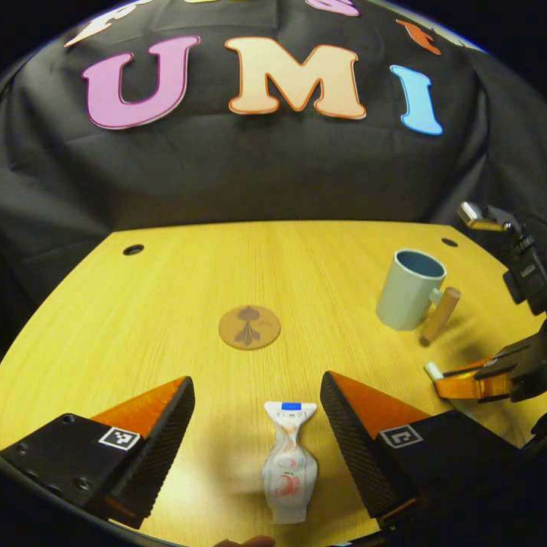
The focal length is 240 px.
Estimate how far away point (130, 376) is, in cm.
24.7
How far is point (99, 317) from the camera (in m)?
0.329
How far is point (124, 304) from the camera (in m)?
0.362
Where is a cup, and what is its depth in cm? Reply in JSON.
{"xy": [408, 308], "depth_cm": 28.0}
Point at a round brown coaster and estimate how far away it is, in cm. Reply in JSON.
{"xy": [249, 325], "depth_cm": 32.7}
